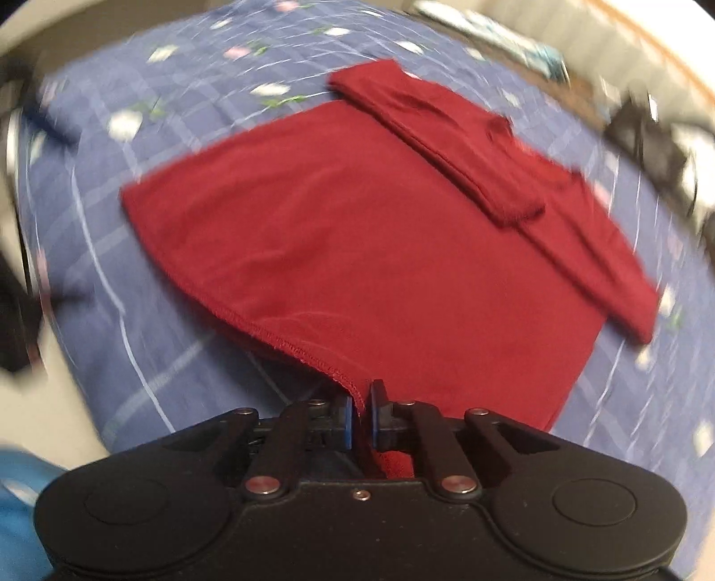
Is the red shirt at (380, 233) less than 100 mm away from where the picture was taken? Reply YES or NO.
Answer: NO
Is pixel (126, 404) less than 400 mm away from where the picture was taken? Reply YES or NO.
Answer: YES
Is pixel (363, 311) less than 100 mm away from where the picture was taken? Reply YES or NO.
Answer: NO
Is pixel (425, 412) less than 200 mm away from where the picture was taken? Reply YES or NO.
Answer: YES
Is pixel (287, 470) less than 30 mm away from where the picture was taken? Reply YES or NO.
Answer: NO
